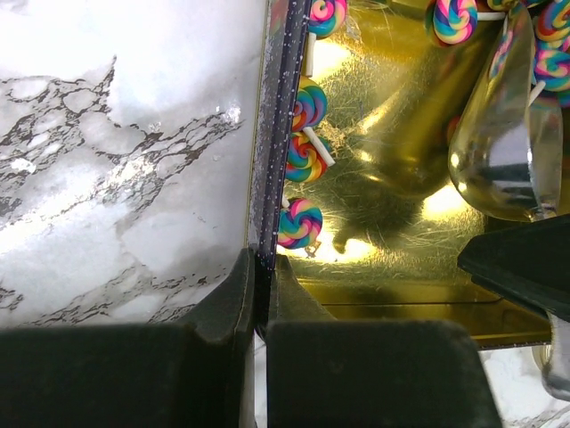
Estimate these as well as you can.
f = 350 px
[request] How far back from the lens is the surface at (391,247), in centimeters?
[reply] 19.0 cm
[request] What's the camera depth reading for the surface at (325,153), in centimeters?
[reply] 16.2 cm
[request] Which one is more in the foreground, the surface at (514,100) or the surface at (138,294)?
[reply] the surface at (514,100)
